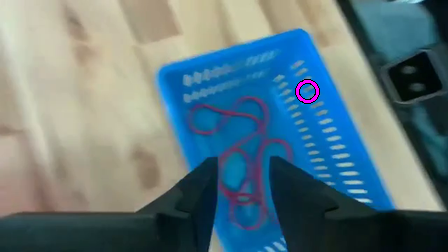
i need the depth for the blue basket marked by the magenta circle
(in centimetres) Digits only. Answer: 17.7
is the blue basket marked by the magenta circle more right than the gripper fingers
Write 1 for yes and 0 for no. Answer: 1
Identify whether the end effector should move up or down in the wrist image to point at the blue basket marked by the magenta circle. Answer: up
